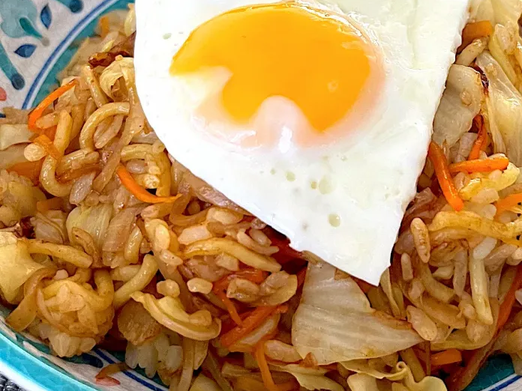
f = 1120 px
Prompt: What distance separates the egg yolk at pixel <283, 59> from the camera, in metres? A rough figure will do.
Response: 0.26

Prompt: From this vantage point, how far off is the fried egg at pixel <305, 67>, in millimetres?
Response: 265

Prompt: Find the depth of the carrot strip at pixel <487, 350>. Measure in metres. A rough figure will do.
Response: 0.26

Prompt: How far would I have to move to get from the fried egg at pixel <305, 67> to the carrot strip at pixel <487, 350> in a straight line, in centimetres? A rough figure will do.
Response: 8

